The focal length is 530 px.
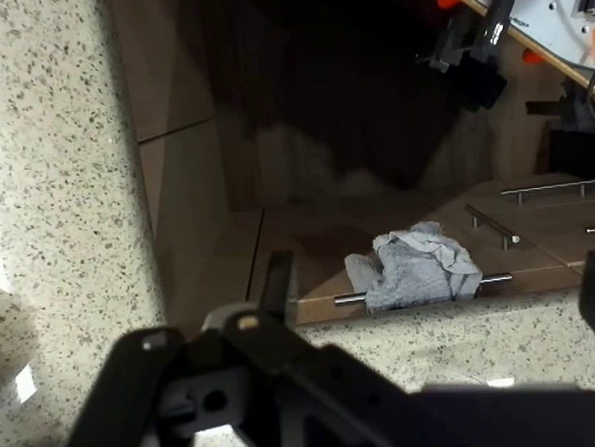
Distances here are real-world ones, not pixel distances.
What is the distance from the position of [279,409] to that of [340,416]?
2.0 cm

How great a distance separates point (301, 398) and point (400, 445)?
23mm

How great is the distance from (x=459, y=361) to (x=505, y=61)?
0.955 m

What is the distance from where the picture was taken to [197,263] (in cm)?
73.9

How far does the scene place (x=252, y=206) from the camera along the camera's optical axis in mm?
1256

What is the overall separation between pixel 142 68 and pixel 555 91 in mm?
1037

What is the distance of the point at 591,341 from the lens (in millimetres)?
497

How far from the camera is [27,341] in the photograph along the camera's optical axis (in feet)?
1.595

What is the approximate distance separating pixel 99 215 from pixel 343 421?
0.421m

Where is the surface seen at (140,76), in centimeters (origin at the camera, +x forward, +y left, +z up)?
(57.7, 16.5, 15.6)

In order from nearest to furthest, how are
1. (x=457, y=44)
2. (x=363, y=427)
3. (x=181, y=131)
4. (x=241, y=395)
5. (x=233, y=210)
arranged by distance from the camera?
(x=363, y=427) < (x=241, y=395) < (x=457, y=44) < (x=181, y=131) < (x=233, y=210)

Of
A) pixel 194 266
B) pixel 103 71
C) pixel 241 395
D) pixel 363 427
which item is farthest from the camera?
pixel 194 266

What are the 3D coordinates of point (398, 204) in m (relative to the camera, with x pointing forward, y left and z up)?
(1.124, -0.218, 0.041)

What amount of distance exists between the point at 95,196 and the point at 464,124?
3.301 ft

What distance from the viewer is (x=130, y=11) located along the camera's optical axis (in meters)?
0.574

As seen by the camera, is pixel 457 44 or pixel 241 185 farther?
pixel 241 185

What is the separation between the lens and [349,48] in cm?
122.2

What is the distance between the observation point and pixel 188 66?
2.961 feet

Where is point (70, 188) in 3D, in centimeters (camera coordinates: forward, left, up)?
(45.8, 18.8, 2.9)

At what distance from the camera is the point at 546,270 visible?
59.9 centimetres

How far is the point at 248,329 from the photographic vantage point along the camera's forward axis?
0.378ft

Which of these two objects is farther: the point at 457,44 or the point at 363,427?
the point at 457,44

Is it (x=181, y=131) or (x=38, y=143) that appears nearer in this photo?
(x=38, y=143)
